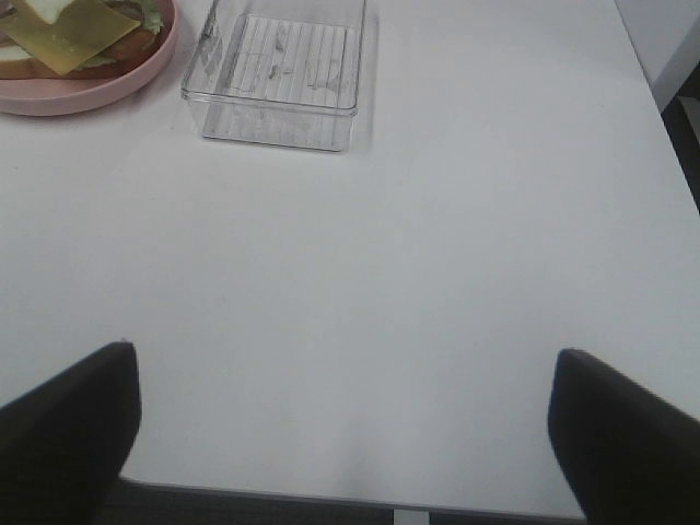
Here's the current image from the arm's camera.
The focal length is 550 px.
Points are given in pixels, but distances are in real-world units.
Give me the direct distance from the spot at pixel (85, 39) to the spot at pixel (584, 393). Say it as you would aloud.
nineteen inches
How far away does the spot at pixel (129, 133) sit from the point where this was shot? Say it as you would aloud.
seventeen inches
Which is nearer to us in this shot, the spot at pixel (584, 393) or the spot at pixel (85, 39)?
the spot at pixel (584, 393)
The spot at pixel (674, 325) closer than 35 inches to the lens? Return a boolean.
true
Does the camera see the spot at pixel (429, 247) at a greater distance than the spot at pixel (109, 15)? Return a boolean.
false
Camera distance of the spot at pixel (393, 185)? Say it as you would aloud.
seventeen inches
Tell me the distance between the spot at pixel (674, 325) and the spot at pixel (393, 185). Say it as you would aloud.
nine inches
